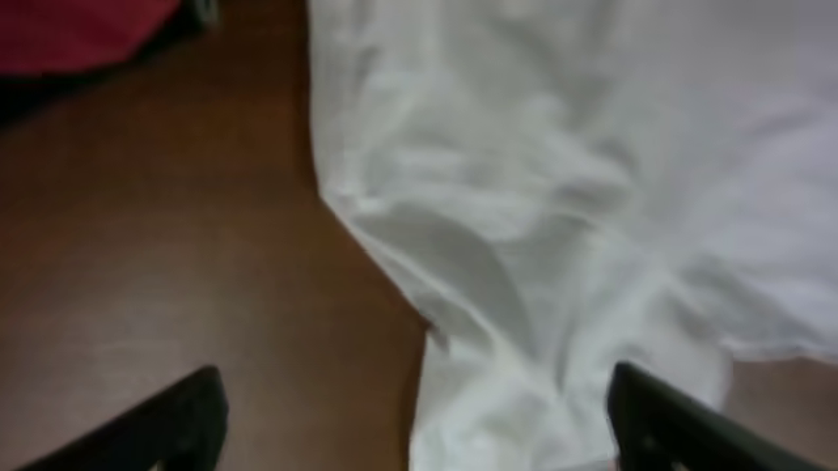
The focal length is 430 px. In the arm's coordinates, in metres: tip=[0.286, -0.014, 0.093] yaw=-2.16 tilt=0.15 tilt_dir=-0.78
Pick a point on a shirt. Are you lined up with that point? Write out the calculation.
Shirt: at (563, 196)
Going straight down, the gripper lands at: (411, 240)
Gap right in the image: about 0.068 m
Gap up in the image: about 0.022 m
Image right, in the arm's axes = (cos(yaw), sin(yaw)) = (cos(-2.16), sin(-2.16)) = (-0.556, -0.831)
Image up, in the arm's axes = (-sin(yaw), cos(yaw)) = (0.831, -0.556)
Move = gap right * image right + gap up * image up = 0.068 * (-0.556, -0.831) + 0.022 * (0.831, -0.556) = (-0.020, -0.069) m
Target = tip + move = (0.286, -0.014) + (-0.020, -0.069) = (0.266, -0.083) m
Distance to move = sqrt((-0.020)^2 + (-0.069)^2) = 0.072 m
Lined up (within 0.02 m)? 0.072 >= 0.02, so no
